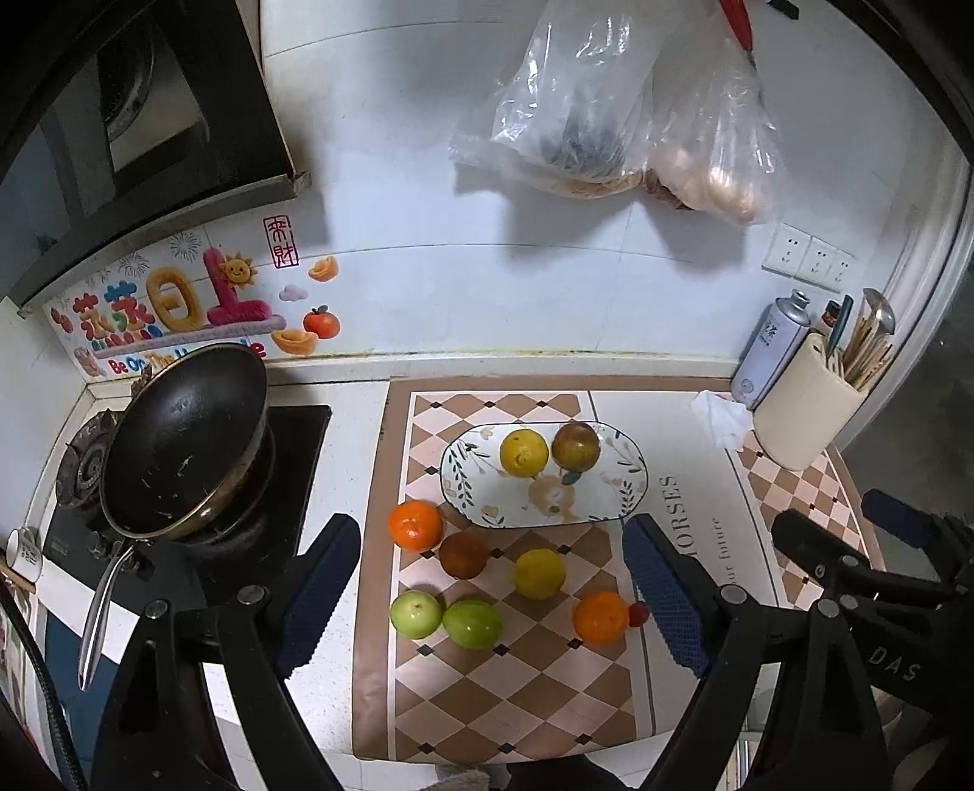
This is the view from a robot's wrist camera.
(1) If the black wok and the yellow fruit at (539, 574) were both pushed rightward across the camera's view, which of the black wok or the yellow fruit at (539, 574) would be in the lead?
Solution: the yellow fruit
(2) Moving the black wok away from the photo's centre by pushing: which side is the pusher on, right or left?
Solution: right
